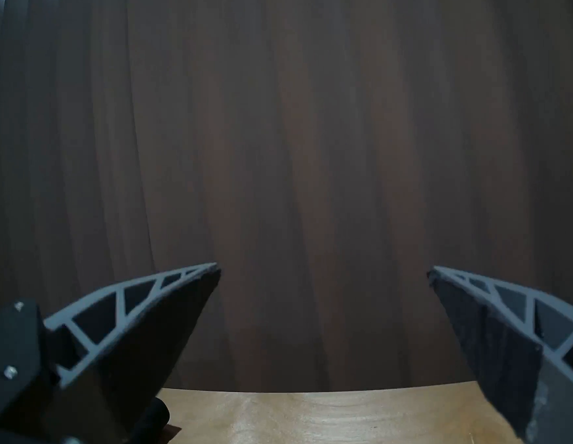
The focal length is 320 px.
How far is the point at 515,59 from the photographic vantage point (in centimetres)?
60.1

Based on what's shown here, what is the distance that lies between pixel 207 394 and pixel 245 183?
617 millimetres

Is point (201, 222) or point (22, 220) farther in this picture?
point (22, 220)

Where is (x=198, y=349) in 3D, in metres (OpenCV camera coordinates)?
(-0.270, 0.389, 1.005)

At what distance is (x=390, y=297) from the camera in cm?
79.9

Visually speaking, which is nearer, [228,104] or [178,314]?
[178,314]

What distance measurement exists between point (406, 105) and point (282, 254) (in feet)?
1.641

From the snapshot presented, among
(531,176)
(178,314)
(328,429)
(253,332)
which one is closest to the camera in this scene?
(178,314)

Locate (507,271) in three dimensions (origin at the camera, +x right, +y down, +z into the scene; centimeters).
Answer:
(51.8, 12.8, 68.7)

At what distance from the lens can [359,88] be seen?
74.0 cm

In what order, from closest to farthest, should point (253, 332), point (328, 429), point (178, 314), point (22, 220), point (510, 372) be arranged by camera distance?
point (510, 372) → point (178, 314) → point (328, 429) → point (253, 332) → point (22, 220)

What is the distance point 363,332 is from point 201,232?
0.527 metres

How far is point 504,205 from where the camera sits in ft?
2.184

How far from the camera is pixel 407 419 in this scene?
24.1cm

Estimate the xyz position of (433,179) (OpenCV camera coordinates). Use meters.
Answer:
(0.346, -0.094, 0.712)

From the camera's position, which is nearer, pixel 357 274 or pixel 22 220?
pixel 357 274

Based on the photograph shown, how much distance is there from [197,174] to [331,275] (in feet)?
1.548

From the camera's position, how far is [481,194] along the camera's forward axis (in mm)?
680

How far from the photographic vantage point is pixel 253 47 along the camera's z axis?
0.827 meters

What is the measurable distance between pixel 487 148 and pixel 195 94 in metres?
0.795

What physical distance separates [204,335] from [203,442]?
76.2cm

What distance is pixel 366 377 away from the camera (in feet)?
2.802

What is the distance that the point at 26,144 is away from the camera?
1.121 metres
